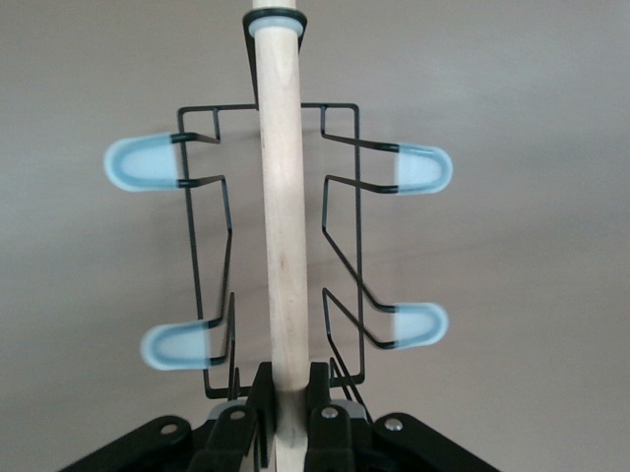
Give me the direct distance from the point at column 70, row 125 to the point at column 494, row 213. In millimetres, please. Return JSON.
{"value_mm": 425}

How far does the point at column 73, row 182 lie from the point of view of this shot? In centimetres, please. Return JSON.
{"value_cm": 36.5}

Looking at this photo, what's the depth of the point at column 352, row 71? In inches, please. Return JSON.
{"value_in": 14.2}

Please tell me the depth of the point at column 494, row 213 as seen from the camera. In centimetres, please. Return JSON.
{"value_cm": 39.4}

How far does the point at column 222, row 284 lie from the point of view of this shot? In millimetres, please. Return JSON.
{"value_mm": 374}

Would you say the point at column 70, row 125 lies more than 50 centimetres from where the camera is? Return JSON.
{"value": false}

